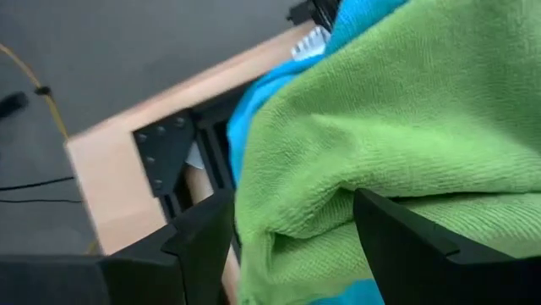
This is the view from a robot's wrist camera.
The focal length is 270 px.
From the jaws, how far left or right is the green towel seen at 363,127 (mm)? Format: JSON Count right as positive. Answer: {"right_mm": 35}
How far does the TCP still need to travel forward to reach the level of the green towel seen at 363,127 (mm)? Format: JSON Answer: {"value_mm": 34}
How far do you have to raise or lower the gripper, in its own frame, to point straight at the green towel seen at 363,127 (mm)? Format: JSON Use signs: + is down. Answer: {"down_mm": -22}
